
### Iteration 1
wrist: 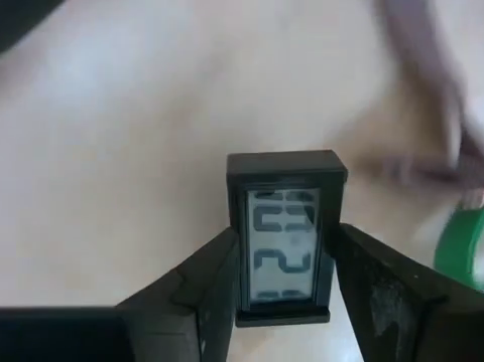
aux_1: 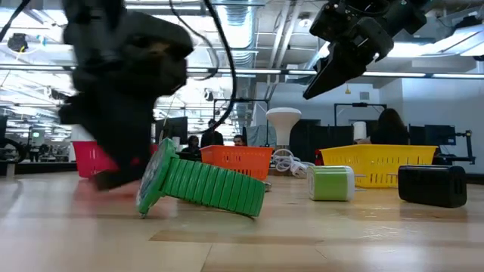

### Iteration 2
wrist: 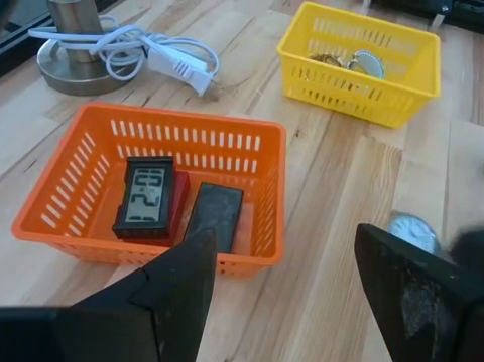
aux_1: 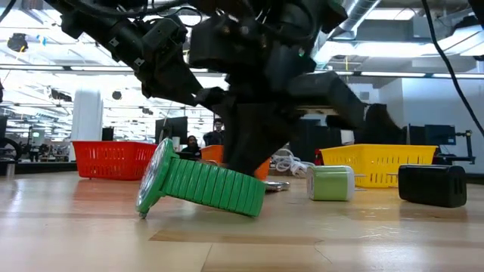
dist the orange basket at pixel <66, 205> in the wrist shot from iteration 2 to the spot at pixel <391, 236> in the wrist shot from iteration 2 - 210 mm
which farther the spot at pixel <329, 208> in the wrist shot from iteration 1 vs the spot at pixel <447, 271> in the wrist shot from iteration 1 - The spot at pixel <447, 271> in the wrist shot from iteration 1
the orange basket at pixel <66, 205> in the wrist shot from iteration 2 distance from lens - 227 mm
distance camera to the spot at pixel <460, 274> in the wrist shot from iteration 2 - 67 mm
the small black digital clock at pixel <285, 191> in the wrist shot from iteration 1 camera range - 96 mm
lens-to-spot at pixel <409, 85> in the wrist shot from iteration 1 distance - 137 mm
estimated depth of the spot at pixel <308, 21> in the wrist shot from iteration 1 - 124 mm
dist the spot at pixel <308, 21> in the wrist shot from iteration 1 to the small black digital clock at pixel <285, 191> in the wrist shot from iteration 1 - 71 mm
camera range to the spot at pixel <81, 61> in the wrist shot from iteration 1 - 110 mm
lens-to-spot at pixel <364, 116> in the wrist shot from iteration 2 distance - 332 mm
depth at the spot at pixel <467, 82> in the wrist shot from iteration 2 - 392 mm
